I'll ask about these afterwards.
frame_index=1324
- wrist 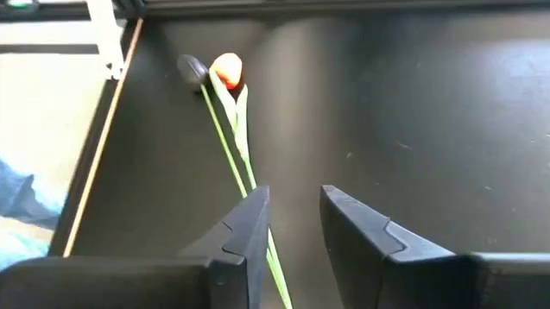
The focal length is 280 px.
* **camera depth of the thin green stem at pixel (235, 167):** 0.315 metres.
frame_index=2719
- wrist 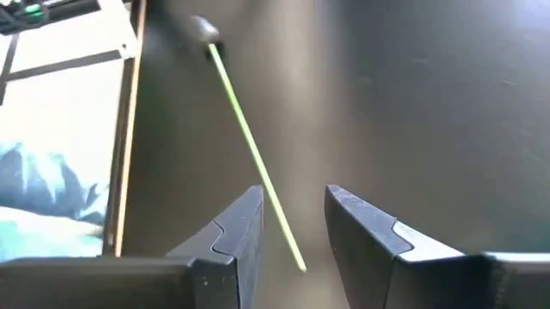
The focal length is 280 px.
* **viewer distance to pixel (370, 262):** 0.069 metres.
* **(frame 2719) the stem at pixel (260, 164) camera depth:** 0.312 metres.
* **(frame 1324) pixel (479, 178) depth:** 0.285 metres.
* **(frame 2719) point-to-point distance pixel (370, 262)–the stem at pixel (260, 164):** 0.246 metres.
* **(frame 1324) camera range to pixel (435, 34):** 0.353 metres.
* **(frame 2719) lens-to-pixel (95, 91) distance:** 0.402 metres.
